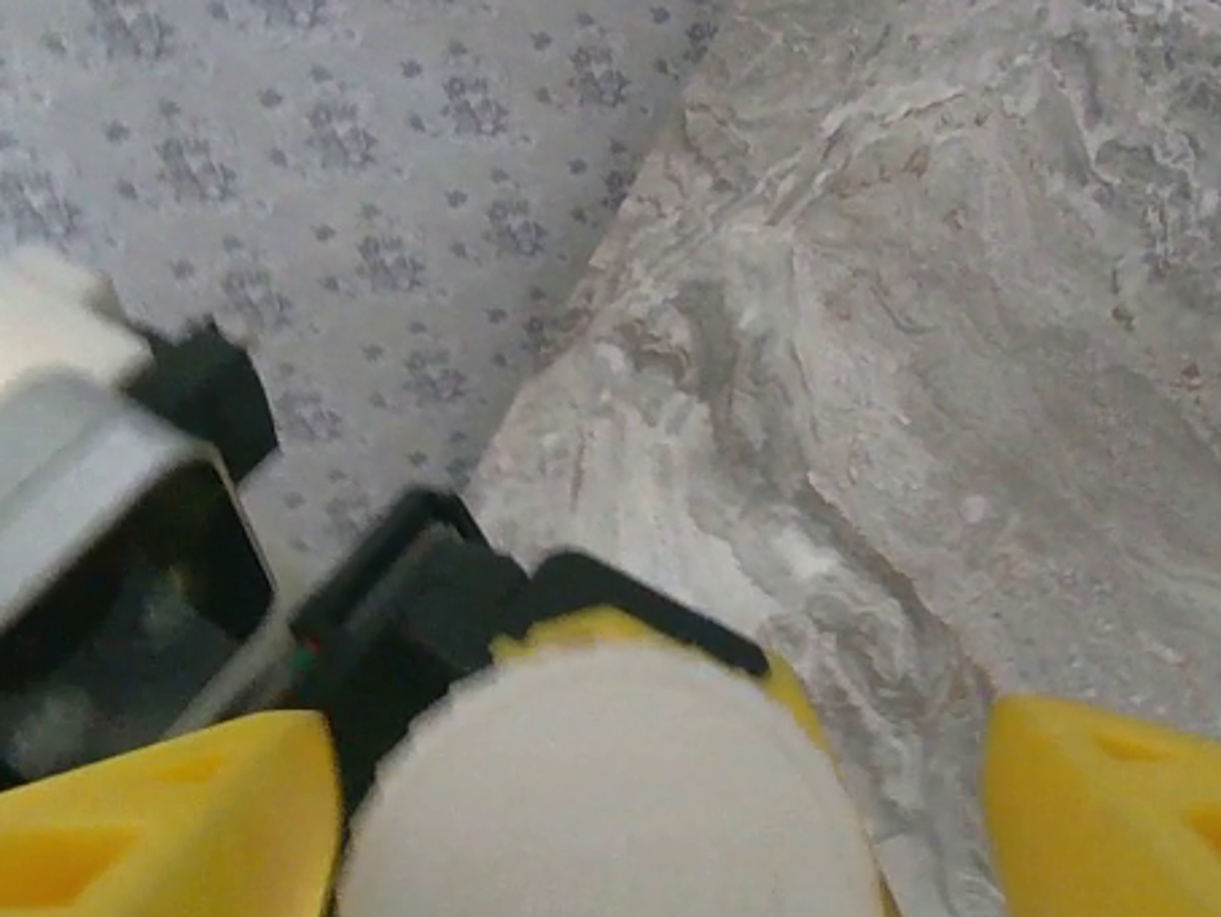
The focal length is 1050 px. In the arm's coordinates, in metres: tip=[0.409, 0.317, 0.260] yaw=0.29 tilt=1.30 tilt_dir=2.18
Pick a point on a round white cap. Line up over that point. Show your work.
Round white cap: pixel (609, 824)
Going straight down, the gripper lands at: (658, 753)
Gap right in the picture ≈ 0.005 m, ignoring height (the point only appears left of the landing spot because of the viewpoint)
Gap up in the picture ≈ -0.009 m
Picture right, in the arm's axes = (cos(yaw), sin(yaw)) = (cos(0.29), sin(0.29)) = (0.958, 0.286)
Picture up, in the arm's axes = (-sin(yaw), cos(yaw)) = (-0.286, 0.958)
Move = gap right * picture right + gap up * picture up = 0.005 * (0.958, 0.286) + (-0.009) * (-0.286, 0.958) = (0.007, -0.007) m
Target = tip + move = (0.409, 0.317) + (0.007, -0.007) = (0.416, 0.310) m
Length of the move = sqrt(0.007^2 + (-0.007)^2) = 0.010 m
Lined up before moving (within 0.02 m)? 0.010 < 0.02, so yes
